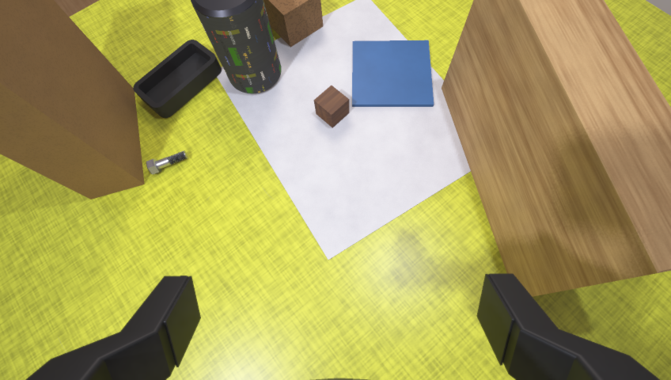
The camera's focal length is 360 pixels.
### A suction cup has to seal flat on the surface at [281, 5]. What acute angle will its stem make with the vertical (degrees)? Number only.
1

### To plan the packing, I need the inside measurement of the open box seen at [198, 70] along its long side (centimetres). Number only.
8

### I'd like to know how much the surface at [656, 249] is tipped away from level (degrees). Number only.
0

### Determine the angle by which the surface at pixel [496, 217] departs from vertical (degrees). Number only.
0

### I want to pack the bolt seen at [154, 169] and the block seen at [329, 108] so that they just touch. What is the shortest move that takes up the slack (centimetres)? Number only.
15

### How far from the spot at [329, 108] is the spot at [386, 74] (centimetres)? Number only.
9

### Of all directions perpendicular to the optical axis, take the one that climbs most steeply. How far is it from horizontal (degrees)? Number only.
21

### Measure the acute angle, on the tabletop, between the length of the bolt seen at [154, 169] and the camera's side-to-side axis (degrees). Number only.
23

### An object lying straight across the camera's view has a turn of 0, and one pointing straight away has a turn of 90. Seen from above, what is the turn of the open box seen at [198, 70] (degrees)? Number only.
49

